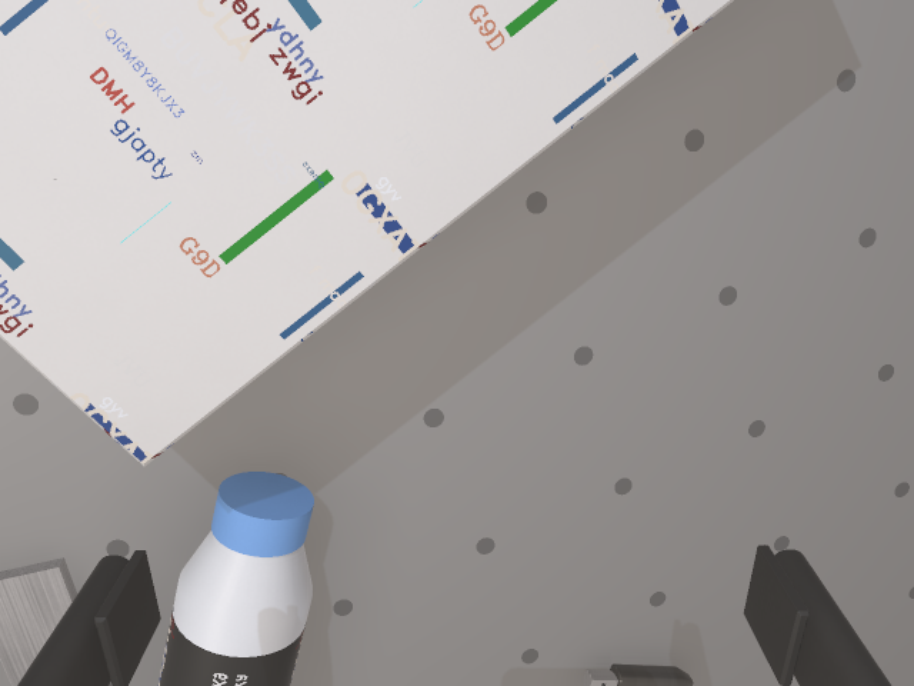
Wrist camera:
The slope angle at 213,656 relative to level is 18°.
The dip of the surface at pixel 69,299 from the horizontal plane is 0°.
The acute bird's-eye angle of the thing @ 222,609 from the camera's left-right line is 75°.
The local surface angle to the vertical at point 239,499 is 0°.
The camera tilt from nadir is 21°.
